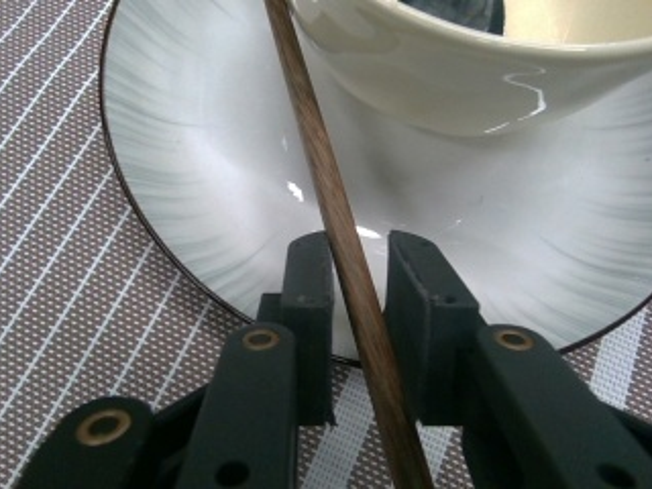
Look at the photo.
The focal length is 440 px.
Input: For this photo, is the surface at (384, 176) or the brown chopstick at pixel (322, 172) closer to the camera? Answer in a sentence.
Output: The nearer to the camera, of the surface at (384, 176) and the brown chopstick at pixel (322, 172), is the brown chopstick at pixel (322, 172).
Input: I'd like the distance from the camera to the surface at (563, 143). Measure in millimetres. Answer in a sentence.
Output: Along the camera's viewing axis, the surface at (563, 143) is 147 millimetres out.
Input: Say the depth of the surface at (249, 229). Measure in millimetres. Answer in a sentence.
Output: The surface at (249, 229) sits 132 millimetres from the camera.
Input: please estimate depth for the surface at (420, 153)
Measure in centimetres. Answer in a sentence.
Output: The distance from the camera to the surface at (420, 153) is 14.5 centimetres.
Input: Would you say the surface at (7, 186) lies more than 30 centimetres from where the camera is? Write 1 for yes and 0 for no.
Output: 0
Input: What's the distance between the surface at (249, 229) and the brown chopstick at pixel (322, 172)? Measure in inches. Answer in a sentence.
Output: As the crow flies, the surface at (249, 229) to the brown chopstick at pixel (322, 172) is 1.6 inches.
